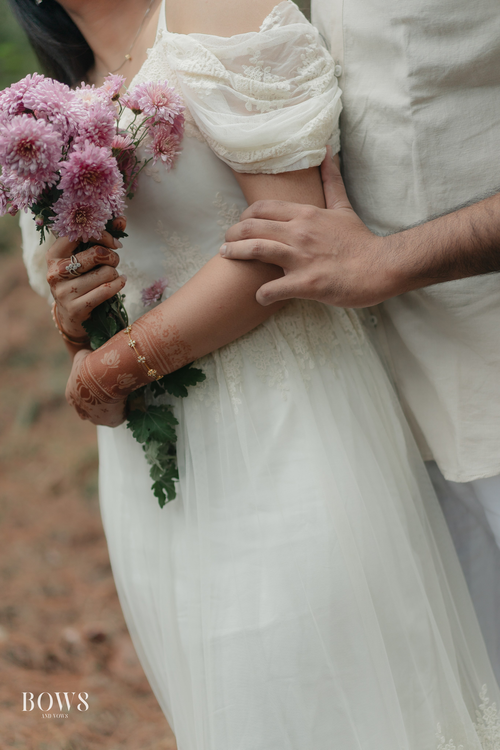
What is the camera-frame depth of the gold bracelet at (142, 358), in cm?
114.5
